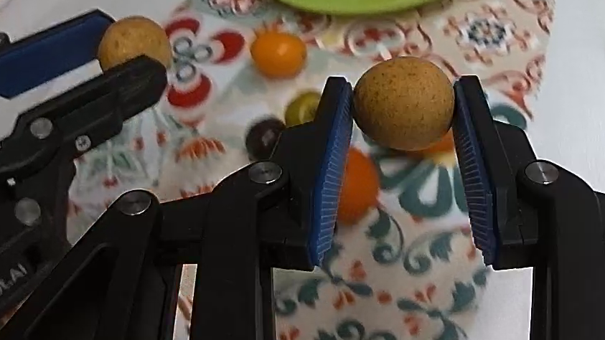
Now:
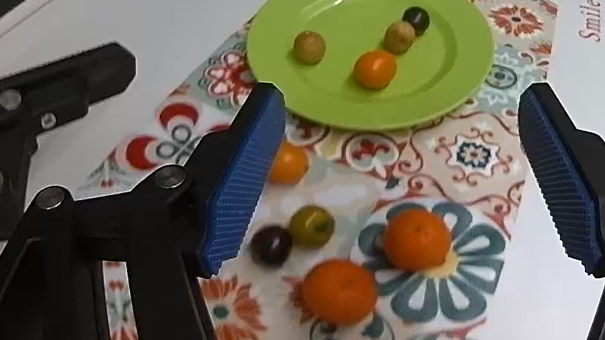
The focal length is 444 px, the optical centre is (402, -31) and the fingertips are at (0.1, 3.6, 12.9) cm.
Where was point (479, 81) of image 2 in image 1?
out of view
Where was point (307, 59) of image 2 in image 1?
out of view
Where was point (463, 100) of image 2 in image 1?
out of view
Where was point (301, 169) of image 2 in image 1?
[299, 60]
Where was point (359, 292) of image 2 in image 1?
[359, 183]
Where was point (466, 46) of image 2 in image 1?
out of view
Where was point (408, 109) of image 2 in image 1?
out of view
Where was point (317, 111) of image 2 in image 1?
[318, 2]
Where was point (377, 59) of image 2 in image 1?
out of view
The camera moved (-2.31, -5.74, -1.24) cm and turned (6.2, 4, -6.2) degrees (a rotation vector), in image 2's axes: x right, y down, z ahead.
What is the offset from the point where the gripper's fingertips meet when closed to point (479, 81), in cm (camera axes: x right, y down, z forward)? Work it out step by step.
In image 1: out of view, so can't triangulate
Estimated depth ≈ 34.2 cm
Right of the camera ≈ 6.2 cm
Down from the camera ≈ 8.9 cm
Offset = (right, down, depth) − fingertips = (6.2, 8.9, 34.2) − (0.1, 3.6, 12.9) = (6.1, 5.3, 21.3) cm
Is that point where the fingertips would close? no
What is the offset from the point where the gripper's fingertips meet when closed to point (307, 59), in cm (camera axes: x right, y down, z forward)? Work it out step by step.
In image 1: out of view, so can't triangulate
Estimated depth ≈ 36.2 cm
Right of the camera ≈ -8.0 cm
Down from the camera ≈ 7.6 cm
Offset = (right, down, depth) − fingertips = (-8.0, 7.6, 36.2) − (0.1, 3.6, 12.9) = (-8.1, 4.0, 23.3) cm
Is that point where the fingertips would close? no
